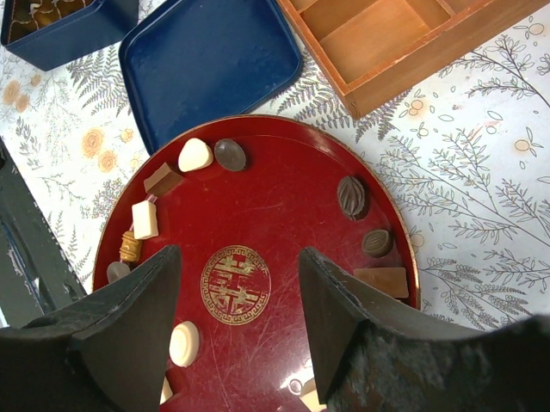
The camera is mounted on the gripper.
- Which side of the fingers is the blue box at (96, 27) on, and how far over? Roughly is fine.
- Left 0.17 m.
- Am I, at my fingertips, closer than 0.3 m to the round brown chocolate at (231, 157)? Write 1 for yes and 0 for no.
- 1
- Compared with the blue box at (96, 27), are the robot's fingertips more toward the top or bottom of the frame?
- Bottom.
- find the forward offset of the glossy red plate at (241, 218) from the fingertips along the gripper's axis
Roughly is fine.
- 0.13 m.
